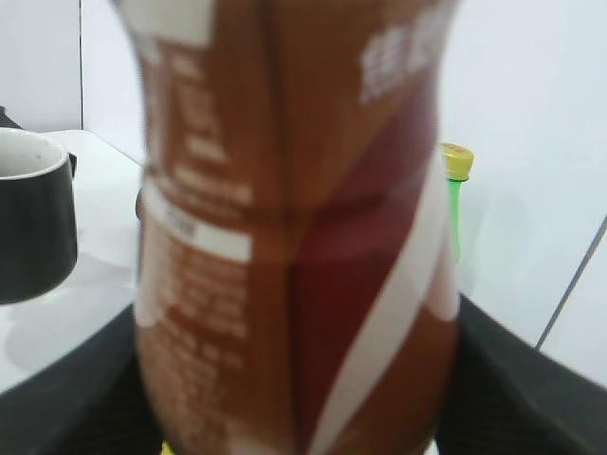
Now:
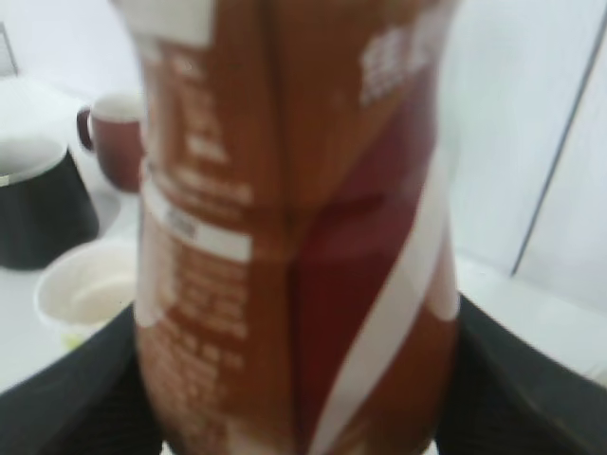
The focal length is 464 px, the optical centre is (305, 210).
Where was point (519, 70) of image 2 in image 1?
[542, 224]
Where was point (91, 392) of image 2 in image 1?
on the gripper
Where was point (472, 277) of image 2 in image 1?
hidden
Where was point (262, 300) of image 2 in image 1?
moved
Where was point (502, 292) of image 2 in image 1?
hidden
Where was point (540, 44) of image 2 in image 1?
[564, 207]
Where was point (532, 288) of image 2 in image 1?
hidden
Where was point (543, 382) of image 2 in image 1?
on the gripper
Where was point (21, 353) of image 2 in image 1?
hidden
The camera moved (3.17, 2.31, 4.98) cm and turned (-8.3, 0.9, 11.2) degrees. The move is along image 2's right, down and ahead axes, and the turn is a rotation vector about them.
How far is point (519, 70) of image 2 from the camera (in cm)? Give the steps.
In image 1: (542, 224)
Lens distortion: small
With the camera's turn undone = (542, 224) rotated by (8.3, -0.9, -11.2) degrees = (528, 111)
Disparity in y = 111 - 70 = 41 px
Pixels from centre = 111 - 210 = -99 px
Depth = (focal length * move down - pixels from centre * move ahead) / disparity = (464 * 2.31 - (-99) * 4.98) / 41 = (1071.84 - (-493.02)) / 41 = 1564.86 / 41 = 38.2 cm
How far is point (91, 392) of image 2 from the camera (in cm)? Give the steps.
In image 1: it moves with the camera, so can't triangulate
Estimated depth: about 7.0 cm
